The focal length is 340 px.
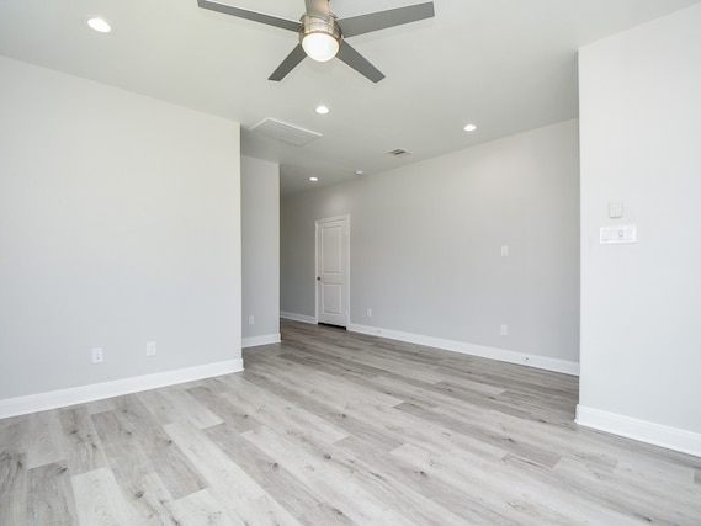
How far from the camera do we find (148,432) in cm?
230

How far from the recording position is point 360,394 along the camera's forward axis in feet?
9.66

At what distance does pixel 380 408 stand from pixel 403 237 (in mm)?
2979

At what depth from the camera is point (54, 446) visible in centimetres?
215

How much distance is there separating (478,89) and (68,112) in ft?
11.1

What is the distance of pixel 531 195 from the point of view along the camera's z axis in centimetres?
379

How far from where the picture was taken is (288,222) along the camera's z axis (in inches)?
293

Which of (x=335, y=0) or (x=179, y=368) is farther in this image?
(x=179, y=368)

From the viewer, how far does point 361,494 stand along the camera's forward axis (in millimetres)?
1643

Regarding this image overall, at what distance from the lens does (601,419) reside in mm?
2248

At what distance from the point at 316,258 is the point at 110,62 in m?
4.54

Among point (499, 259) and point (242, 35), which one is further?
point (499, 259)

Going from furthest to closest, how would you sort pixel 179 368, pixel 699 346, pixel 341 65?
pixel 179 368
pixel 341 65
pixel 699 346

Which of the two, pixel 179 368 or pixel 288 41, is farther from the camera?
pixel 179 368

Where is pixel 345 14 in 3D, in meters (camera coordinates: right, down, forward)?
(-0.03, -1.51, 2.08)

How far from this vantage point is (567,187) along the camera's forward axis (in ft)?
11.5

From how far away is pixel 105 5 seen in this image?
207 centimetres

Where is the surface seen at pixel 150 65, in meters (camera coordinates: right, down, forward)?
(-1.52, -1.51, 2.67)

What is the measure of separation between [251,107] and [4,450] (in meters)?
3.07

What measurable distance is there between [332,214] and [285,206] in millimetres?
1586

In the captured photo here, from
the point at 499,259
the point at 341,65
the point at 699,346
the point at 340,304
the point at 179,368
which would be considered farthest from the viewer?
the point at 340,304

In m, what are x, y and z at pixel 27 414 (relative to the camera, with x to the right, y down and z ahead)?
(-2.36, 1.11, 2.60)

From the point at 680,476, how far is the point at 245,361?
374cm
